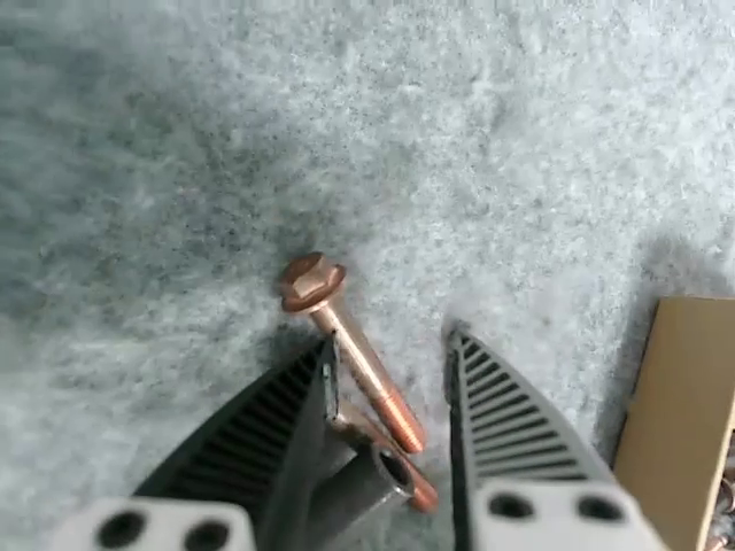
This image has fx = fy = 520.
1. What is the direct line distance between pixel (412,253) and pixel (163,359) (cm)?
8.0 cm
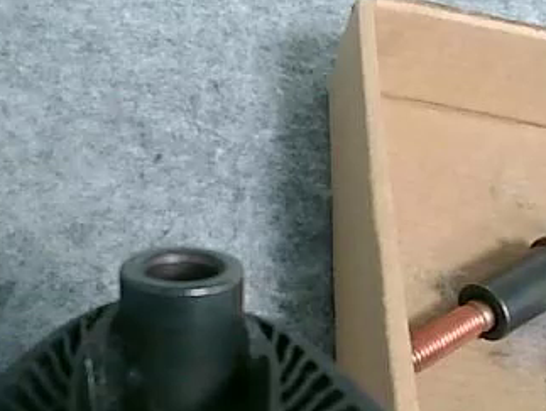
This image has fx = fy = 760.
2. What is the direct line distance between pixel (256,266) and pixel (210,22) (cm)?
10.8 cm
